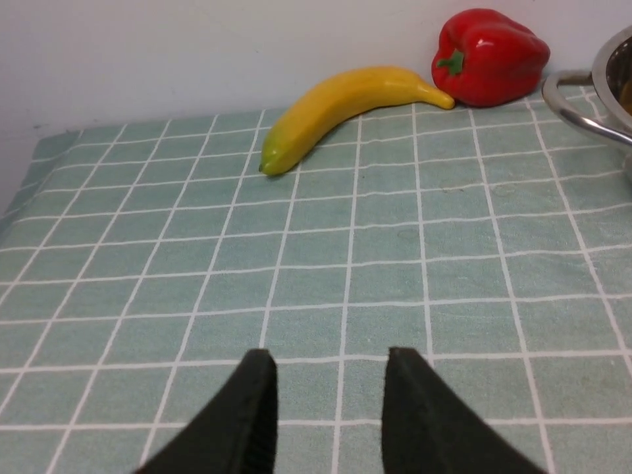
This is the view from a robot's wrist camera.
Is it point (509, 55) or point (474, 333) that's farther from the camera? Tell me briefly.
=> The farther one is point (509, 55).
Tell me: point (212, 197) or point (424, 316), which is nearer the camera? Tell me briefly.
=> I'd say point (424, 316).
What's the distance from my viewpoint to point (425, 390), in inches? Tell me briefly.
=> Maybe 3.8 inches.
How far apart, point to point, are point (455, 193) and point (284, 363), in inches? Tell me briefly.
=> Roughly 7.0 inches.
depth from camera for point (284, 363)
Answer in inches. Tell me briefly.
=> Around 12.4 inches.
